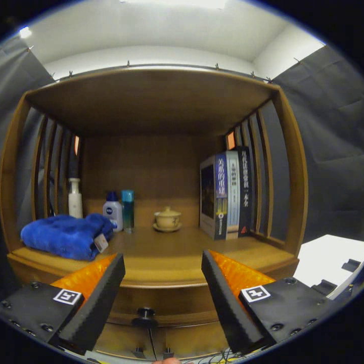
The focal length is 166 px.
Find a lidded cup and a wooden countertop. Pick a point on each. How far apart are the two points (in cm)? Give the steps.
Lidded cup: at (167, 218), depth ~ 47.7 cm
Wooden countertop: at (164, 258), depth ~ 29.5 cm
Gap across the image ~ 5.5 cm
Depth gap = 47.7 - 29.5 = 18.2 cm
Total distance = sqrt(gap across the image**2 + depth gap**2) = sqrt(5.5**2 + 18.2**2) = 19.0 cm
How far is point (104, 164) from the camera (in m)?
0.572
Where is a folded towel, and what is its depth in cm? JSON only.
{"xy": [66, 235], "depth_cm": 25.5}
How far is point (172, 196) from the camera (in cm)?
57.5
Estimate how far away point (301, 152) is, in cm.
21.6
